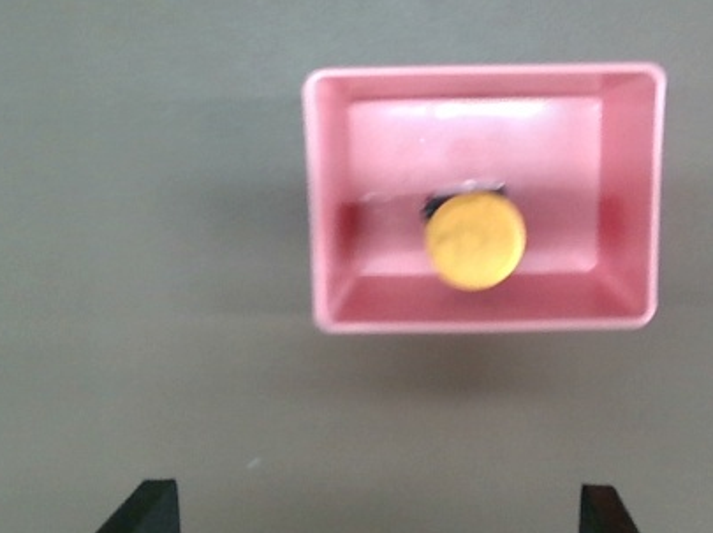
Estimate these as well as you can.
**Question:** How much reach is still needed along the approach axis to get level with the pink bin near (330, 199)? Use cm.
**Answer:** About 14.7 cm

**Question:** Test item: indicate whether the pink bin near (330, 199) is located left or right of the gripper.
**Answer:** Left

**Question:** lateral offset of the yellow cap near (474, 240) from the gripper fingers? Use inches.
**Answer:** 1.2 in right

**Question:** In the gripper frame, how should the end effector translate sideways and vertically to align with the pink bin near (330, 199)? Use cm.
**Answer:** 3.2 cm left, then 6.7 cm up

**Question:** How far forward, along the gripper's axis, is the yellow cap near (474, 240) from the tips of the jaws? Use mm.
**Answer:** About 117 mm

